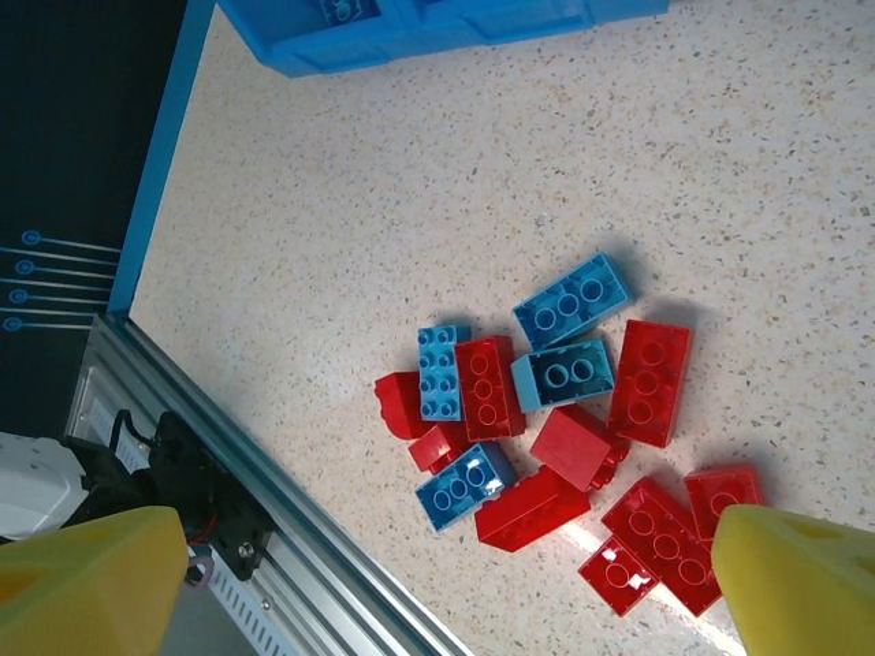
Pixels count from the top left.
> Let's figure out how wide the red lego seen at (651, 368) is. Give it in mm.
About 32 millimeters
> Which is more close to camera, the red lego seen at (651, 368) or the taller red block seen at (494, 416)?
The red lego
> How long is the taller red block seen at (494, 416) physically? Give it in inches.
About 2.5 inches
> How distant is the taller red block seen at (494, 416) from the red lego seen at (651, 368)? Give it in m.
About 0.101 meters
